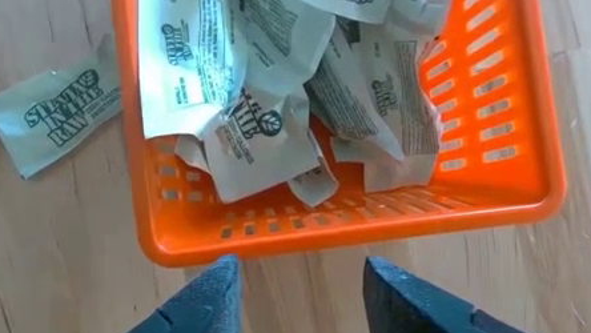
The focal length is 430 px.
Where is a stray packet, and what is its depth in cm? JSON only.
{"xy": [48, 112], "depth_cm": 16.7}
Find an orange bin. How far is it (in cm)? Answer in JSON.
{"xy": [497, 185], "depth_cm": 13.2}
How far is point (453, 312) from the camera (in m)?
0.074
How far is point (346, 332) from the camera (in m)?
0.169
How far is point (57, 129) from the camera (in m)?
0.168
